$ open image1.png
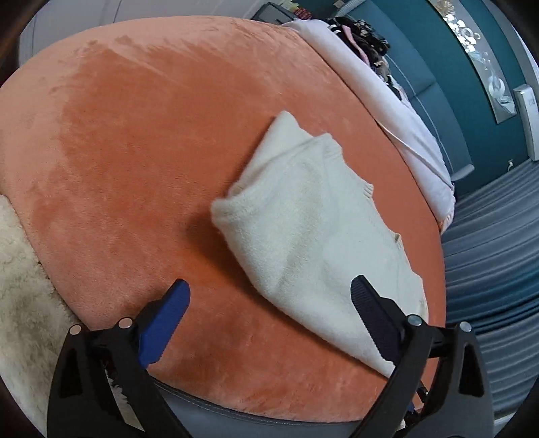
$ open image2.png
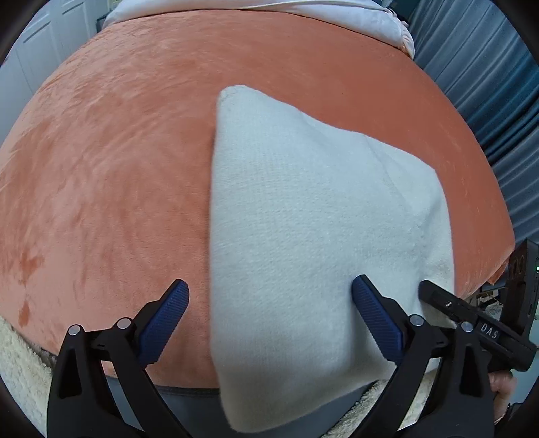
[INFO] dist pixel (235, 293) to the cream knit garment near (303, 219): 0.058 meters
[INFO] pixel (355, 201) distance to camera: 0.138 meters
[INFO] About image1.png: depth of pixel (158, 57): 0.164 meters
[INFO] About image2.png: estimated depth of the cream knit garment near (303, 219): 0.121 meters
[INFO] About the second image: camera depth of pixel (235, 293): 0.108 meters
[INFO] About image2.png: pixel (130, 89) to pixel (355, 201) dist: 0.341 meters
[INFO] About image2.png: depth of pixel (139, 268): 0.142 meters
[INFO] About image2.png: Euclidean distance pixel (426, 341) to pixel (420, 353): 0.008 meters
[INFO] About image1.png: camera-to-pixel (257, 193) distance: 0.152 meters
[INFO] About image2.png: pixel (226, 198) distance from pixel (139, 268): 0.097 meters
